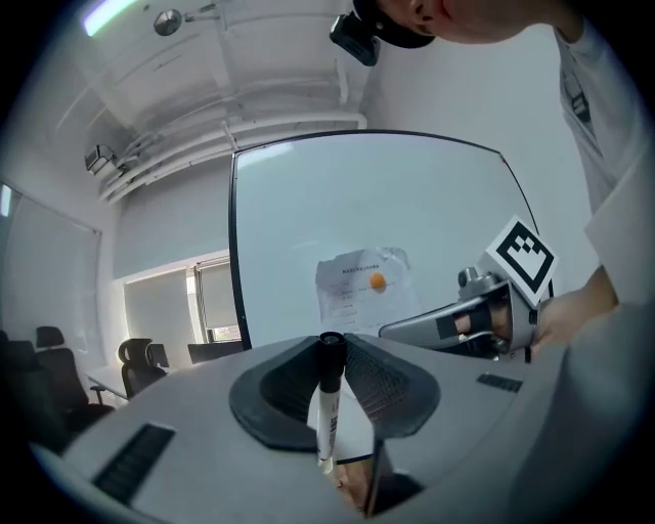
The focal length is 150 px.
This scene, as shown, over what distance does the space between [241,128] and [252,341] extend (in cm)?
167.0

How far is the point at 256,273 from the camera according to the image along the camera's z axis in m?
0.30

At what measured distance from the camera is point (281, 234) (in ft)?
1.04

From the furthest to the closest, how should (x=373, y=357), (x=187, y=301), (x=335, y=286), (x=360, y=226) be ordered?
(x=187, y=301) → (x=360, y=226) → (x=335, y=286) → (x=373, y=357)

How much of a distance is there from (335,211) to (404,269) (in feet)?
0.64

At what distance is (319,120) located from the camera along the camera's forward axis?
1.15 meters

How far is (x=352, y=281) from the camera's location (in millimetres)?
301

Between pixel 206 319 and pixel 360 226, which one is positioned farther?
pixel 206 319

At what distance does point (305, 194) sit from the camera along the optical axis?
0.34 metres

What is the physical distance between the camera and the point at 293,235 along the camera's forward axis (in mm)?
317

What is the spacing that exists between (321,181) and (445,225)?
32.8 centimetres

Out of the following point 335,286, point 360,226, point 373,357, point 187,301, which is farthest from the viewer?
point 187,301

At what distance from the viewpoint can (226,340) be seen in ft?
3.68

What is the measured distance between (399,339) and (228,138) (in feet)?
5.91

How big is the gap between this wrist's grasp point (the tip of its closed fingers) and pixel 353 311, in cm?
19.1

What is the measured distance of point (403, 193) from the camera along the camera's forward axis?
0.34m

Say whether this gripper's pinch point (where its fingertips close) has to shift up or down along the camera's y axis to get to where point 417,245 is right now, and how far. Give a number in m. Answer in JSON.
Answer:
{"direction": "up", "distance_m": 0.088}

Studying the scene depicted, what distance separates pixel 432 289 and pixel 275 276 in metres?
0.34

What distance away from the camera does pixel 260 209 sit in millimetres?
328

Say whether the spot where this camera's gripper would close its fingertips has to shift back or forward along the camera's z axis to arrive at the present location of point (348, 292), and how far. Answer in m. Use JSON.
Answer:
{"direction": "forward", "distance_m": 0.187}

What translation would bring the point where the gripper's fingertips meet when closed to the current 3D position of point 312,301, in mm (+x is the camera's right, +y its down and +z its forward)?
(-39, 26, 183)

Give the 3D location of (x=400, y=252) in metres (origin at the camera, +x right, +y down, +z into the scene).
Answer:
(0.153, -0.018, 0.310)

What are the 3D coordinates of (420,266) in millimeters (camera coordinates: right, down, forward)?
(200, 13, 310)

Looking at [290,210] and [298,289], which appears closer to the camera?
[298,289]

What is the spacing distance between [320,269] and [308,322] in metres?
0.11

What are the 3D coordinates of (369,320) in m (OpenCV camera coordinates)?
(0.081, 0.119, 0.288)

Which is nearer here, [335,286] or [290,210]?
[335,286]
